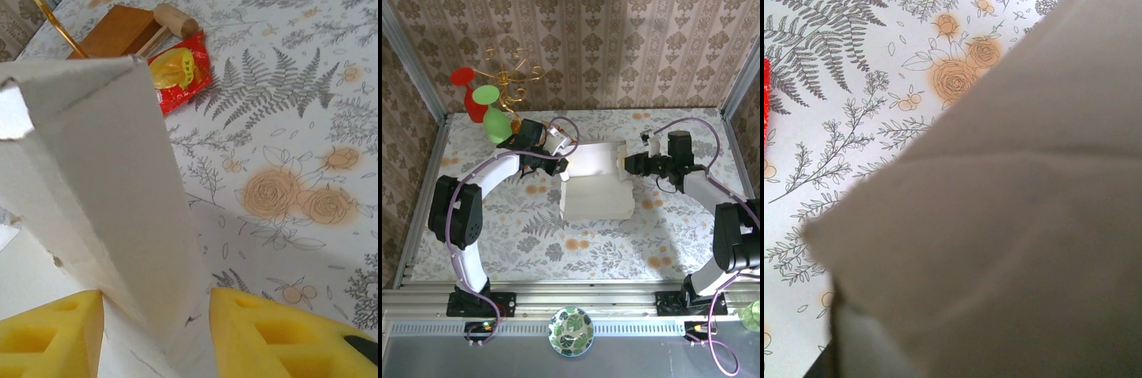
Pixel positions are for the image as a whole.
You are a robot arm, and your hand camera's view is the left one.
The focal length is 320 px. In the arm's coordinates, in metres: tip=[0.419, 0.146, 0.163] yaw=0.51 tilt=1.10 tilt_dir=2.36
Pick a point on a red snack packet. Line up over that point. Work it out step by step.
Red snack packet: at (178, 70)
Going straight down, the gripper lands at: (156, 303)
Error right in the picture: about -0.032 m, ignoring height (the point only appears right of the landing spot because of the viewpoint)
Error up in the picture: about 0.281 m
Picture right, in the arm's axes = (cos(yaw), sin(yaw)) = (cos(0.51), sin(0.51)) = (0.873, 0.488)
Picture up, in the arm's axes = (-sin(yaw), cos(yaw)) = (-0.488, 0.873)
Move = error right * picture right + error up * picture up = -0.032 * (0.873, 0.488) + 0.281 * (-0.488, 0.873) = (-0.165, 0.230) m
New position = tip + move = (0.419, 0.146) + (-0.165, 0.230) = (0.254, 0.376) m
Length of the move = sqrt((-0.165)^2 + 0.230^2) = 0.283 m
Already lined up (within 0.02 m)? 0.283 >= 0.02, so no
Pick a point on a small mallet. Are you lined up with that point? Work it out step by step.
Small mallet: at (173, 19)
Going straight down, the gripper lands at: (156, 303)
Error right in the picture: about -0.027 m, ignoring height (the point only appears right of the landing spot because of the viewpoint)
Error up in the picture: about 0.360 m
Picture right, in the arm's axes = (cos(yaw), sin(yaw)) = (cos(0.51), sin(0.51)) = (0.873, 0.488)
Picture up, in the arm's axes = (-sin(yaw), cos(yaw)) = (-0.488, 0.873)
Move = error right * picture right + error up * picture up = -0.027 * (0.873, 0.488) + 0.360 * (-0.488, 0.873) = (-0.199, 0.301) m
New position = tip + move = (0.419, 0.146) + (-0.199, 0.301) = (0.220, 0.447) m
Length of the move = sqrt((-0.199)^2 + 0.301^2) = 0.361 m
Lined up (within 0.02 m)? 0.361 >= 0.02, so no
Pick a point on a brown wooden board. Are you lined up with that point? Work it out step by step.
Brown wooden board: at (122, 29)
Going straight down, the gripper lands at: (156, 303)
Error right in the picture: about -0.108 m
Error up in the picture: about 0.417 m
Picture right, in the arm's axes = (cos(yaw), sin(yaw)) = (cos(0.51), sin(0.51)) = (0.873, 0.488)
Picture up, in the arm's axes = (-sin(yaw), cos(yaw)) = (-0.488, 0.873)
Move = error right * picture right + error up * picture up = -0.108 * (0.873, 0.488) + 0.417 * (-0.488, 0.873) = (-0.298, 0.311) m
New position = tip + move = (0.419, 0.146) + (-0.298, 0.311) = (0.121, 0.457) m
Length of the move = sqrt((-0.298)^2 + 0.311^2) = 0.431 m
Lined up (within 0.02 m)? 0.431 >= 0.02, so no
